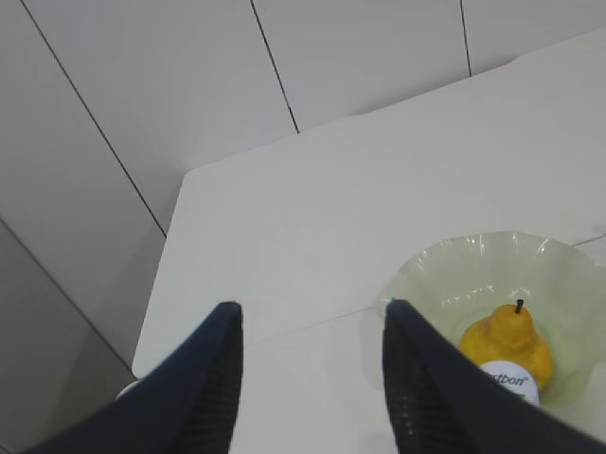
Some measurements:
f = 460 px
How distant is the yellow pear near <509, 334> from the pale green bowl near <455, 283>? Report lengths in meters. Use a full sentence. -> From the pale green bowl near <455, 283> to the yellow pear near <509, 334> it is 0.138 m.
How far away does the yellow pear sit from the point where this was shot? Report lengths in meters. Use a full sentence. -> From the lens, the yellow pear is about 0.381 m away.
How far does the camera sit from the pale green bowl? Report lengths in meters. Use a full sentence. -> As far as I can tell, the pale green bowl is 0.517 m from the camera.
